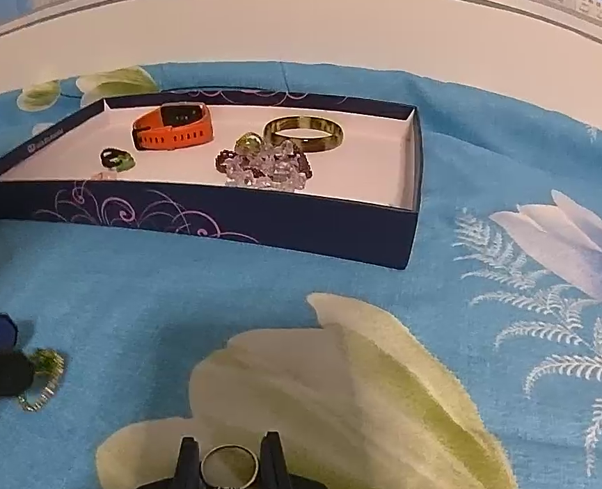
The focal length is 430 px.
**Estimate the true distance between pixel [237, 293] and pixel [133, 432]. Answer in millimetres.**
77

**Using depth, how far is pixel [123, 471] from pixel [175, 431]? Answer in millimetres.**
22

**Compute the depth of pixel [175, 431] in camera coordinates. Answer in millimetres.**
124

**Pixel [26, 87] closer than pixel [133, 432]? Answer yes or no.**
no

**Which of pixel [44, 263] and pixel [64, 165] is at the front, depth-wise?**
pixel [44, 263]

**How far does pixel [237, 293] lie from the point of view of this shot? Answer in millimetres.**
183

